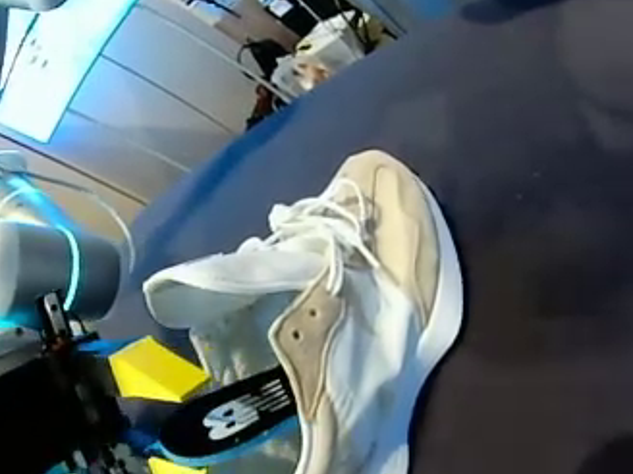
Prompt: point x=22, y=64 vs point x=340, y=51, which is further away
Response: point x=340, y=51

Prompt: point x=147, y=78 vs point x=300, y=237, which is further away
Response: point x=147, y=78

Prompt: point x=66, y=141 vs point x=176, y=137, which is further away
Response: point x=176, y=137

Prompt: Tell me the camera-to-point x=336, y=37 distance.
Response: 2.13 meters

